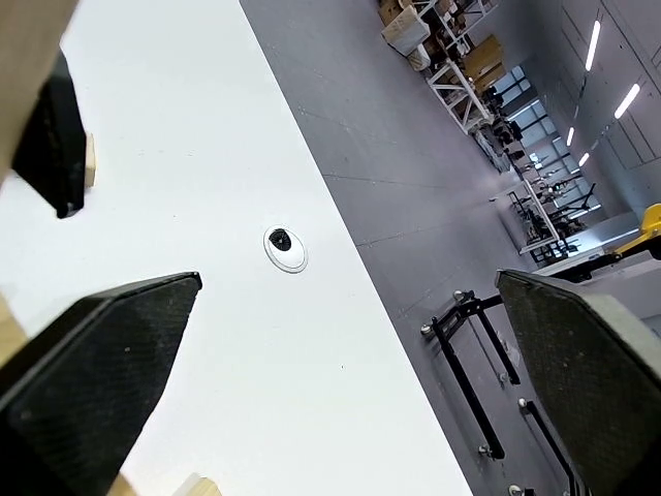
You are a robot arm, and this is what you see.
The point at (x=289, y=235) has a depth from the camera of 0.355 metres.
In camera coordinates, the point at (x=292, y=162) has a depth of 0.420 metres.
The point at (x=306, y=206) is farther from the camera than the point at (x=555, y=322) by 0.329 metres.
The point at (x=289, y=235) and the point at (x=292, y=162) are 0.122 metres apart.
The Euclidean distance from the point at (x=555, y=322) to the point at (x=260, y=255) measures 0.273 metres.
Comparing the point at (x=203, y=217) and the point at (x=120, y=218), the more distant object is the point at (x=203, y=217).
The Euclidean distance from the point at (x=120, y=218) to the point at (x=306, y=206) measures 0.211 metres.
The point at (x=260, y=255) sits 0.311 metres from the camera.
